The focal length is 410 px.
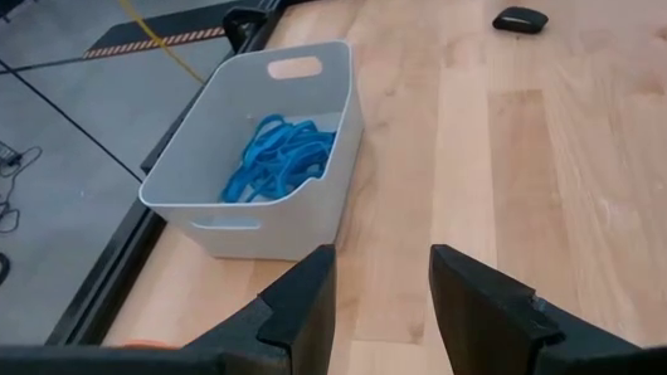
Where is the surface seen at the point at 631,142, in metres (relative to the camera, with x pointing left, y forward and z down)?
(-0.232, 0.307, -0.035)

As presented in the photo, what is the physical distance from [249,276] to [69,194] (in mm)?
2121

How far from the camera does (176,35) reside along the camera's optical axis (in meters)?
2.977

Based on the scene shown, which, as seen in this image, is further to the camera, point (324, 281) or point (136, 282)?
point (136, 282)

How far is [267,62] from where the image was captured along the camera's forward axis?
0.411 metres

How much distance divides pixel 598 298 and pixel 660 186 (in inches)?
4.06

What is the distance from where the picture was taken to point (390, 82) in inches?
17.72

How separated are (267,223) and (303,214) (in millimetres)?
26

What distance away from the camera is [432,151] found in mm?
363

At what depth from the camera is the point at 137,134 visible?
2222 mm

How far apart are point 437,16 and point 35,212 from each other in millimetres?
2229

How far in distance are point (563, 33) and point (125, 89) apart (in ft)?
9.010

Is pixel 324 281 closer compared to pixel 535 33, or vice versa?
pixel 324 281

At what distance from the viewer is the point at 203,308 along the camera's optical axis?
12.70 inches

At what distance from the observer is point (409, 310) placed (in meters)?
0.272

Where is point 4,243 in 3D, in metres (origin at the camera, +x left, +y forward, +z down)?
(1.535, 1.940, 0.262)

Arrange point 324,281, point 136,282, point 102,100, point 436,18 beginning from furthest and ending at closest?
1. point 102,100
2. point 436,18
3. point 136,282
4. point 324,281

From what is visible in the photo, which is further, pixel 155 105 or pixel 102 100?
pixel 102 100

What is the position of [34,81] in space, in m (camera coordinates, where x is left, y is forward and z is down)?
(2.278, 3.193, -0.810)

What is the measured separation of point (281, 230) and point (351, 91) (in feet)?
0.474

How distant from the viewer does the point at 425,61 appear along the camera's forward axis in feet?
1.504

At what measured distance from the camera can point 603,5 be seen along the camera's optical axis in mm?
432

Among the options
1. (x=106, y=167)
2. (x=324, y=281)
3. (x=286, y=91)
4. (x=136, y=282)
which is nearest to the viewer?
(x=324, y=281)
